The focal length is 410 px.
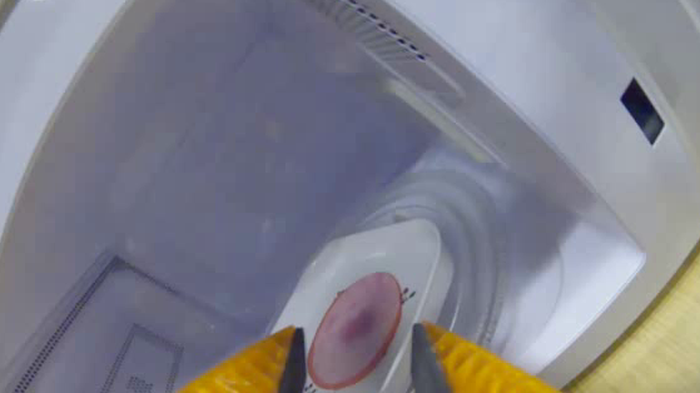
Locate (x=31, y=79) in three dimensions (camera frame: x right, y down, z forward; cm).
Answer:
(-7.7, -3.1, 7.1)

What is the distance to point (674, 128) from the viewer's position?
100mm

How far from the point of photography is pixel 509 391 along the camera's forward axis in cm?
9.2

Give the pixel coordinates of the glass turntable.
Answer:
[475, 212]

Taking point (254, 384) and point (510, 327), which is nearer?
point (254, 384)

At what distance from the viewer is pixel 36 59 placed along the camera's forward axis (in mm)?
70

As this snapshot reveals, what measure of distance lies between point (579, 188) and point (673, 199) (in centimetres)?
4.5

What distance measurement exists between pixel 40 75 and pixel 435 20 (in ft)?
0.313

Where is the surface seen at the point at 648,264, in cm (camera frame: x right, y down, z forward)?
(11.5, 3.2, 12.2)

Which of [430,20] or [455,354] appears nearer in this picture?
[430,20]

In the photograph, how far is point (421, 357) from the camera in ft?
0.392

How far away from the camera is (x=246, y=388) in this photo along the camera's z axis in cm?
9.5

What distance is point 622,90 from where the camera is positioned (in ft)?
0.307

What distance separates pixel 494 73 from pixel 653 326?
0.153 metres

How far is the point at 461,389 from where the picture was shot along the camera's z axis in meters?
0.096

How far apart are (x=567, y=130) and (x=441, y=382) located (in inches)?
3.38

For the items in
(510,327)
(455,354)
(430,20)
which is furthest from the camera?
(510,327)

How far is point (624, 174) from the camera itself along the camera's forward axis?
4.13 inches
